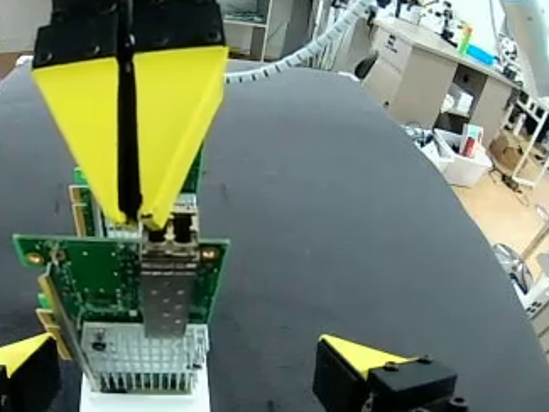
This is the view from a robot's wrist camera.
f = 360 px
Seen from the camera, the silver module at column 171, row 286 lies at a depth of 92 mm.
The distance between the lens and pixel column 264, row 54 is 2737 mm.
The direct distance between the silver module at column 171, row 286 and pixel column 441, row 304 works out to 302 mm.
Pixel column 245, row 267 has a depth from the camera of 289 mm.
